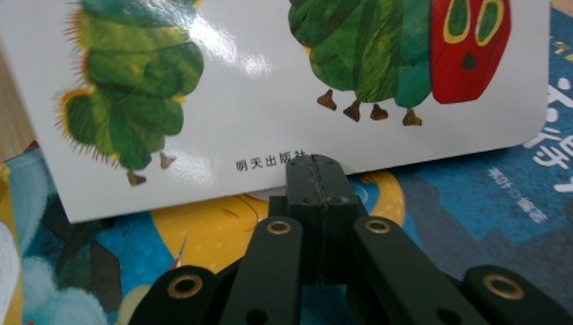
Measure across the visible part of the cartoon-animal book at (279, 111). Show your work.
Actual size ≈ 18.8 cm
Edges: (29, 111), (545, 111)
Size in pixels = 545 - 29 = 516 px
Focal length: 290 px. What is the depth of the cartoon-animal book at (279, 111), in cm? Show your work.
Depth = focal length × actual size / size in pixels = 290 × 18.8 / 516 = 10.6 cm
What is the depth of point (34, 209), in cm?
13.4
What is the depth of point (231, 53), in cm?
10.4
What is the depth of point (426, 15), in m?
0.103
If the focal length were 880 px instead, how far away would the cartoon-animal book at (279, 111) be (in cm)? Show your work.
Depth = focal length × actual size / size in pixels = 880 × 18.8 / 516 = 32.1 cm
